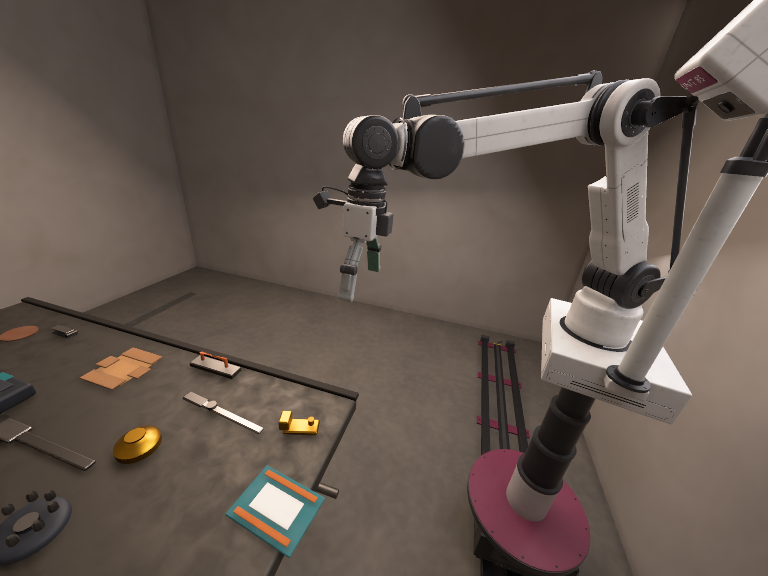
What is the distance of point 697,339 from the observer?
1.212 meters

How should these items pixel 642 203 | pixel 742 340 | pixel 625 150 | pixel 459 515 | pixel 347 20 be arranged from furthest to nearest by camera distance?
pixel 347 20 → pixel 459 515 → pixel 742 340 → pixel 642 203 → pixel 625 150

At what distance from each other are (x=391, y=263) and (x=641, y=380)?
234.8 cm

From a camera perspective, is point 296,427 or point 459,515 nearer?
point 296,427

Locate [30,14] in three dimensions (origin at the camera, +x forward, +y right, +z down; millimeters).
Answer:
(2020, -2341, -1811)

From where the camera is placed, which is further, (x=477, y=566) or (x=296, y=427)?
(x=477, y=566)

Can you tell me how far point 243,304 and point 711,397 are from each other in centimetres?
319.5

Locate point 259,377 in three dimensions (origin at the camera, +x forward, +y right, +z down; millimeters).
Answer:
(1070, -437, 314)

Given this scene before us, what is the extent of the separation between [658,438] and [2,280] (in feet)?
13.128

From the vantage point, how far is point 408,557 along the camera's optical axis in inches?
50.47

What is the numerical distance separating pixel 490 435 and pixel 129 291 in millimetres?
3454

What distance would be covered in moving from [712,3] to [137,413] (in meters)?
3.058

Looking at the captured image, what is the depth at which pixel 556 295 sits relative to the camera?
263.6 cm

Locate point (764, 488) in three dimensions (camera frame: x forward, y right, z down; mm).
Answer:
(875, 1091, 575)

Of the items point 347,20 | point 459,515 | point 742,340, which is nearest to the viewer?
point 742,340

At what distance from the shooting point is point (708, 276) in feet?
4.006

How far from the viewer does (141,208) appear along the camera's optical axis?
116.03 inches

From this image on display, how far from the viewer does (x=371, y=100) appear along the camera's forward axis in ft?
8.007

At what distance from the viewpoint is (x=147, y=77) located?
277.1 centimetres

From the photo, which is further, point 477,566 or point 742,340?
point 477,566

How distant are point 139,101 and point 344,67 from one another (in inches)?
75.67

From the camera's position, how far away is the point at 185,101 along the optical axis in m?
2.895

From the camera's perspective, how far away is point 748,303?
1034mm
